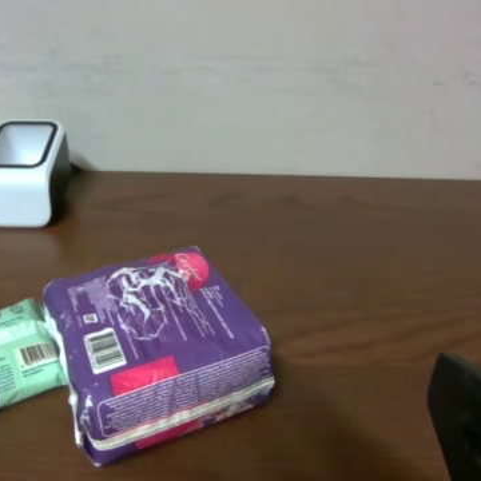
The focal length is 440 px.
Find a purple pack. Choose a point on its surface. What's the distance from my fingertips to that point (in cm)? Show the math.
Where the fingertips would meet: pixel (203, 397), depth ≈ 9.5 cm
Purple pack: pixel (165, 348), depth ≈ 25.2 cm
Ahead = object depth − fingertip depth = 25.2 − 9.5 = 15.7 cm
Right of the fingertips ≈ -2.3 cm
Down from the fingertips ≈ 2.9 cm
Straight-line distance = √(ahead² + right² + down²) = √(15.7² + (-2.3)² + 2.9²) = 16.1 cm
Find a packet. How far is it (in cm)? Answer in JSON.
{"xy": [4, 336], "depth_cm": 29.0}
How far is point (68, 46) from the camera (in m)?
0.535
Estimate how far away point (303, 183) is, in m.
0.591
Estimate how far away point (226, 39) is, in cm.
52.8
